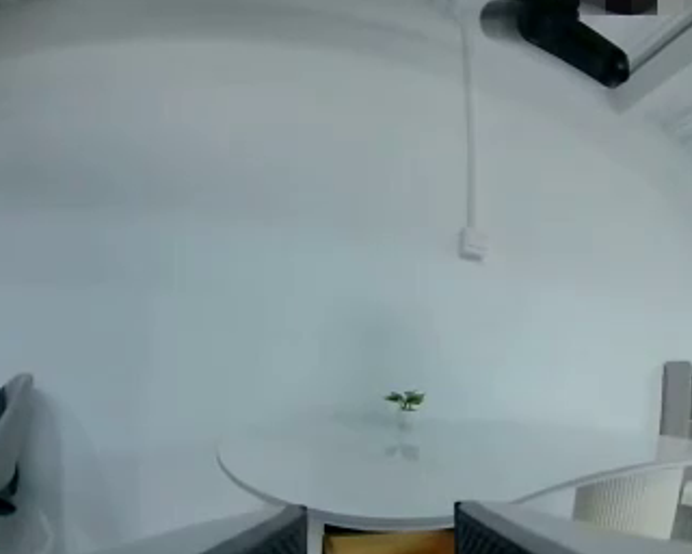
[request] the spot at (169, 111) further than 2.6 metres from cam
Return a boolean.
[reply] False
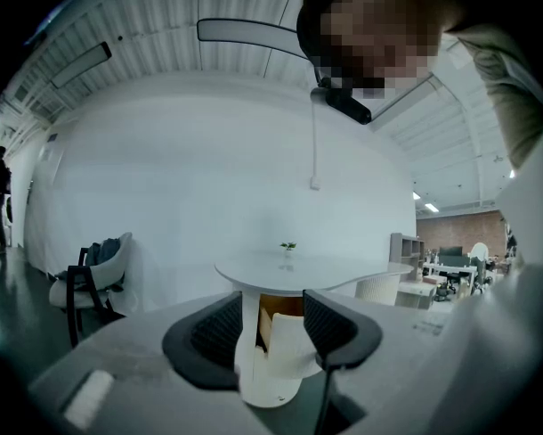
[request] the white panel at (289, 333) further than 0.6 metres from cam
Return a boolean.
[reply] False
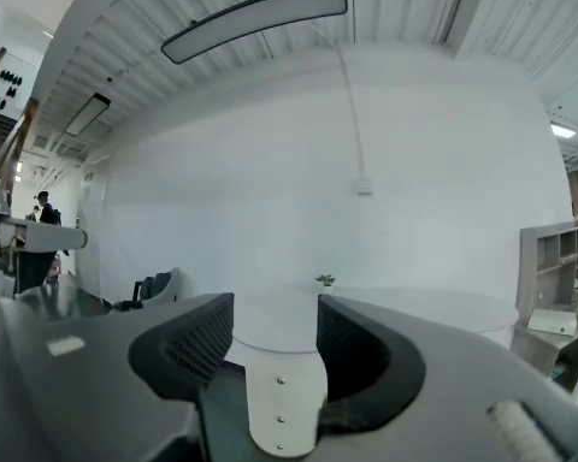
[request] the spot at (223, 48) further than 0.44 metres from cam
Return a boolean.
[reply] True
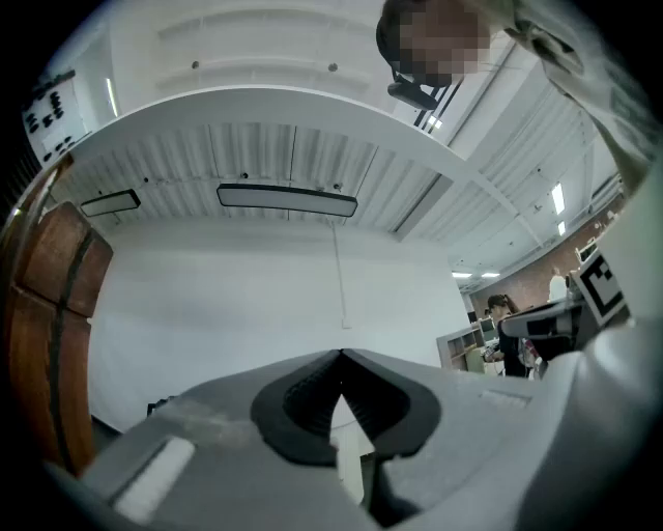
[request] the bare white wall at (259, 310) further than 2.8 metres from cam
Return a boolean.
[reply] False
